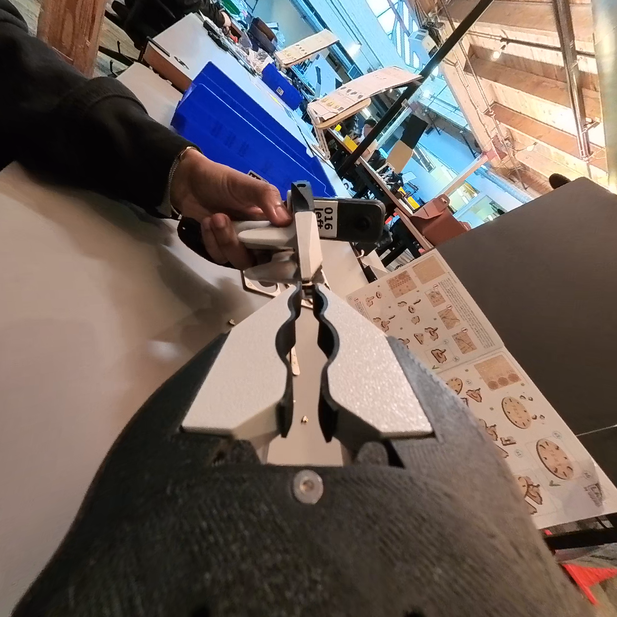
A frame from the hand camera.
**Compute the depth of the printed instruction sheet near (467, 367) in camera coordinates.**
Depth: 35.8 centimetres.

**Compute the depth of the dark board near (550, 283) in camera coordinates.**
Depth: 37.8 centimetres.

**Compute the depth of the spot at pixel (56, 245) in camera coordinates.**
Depth: 20.2 centimetres.

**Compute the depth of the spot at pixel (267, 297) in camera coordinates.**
Depth: 34.1 centimetres.

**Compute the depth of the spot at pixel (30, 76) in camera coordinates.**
Depth: 20.0 centimetres.

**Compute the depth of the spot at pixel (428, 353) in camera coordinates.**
Depth: 38.5 centimetres.

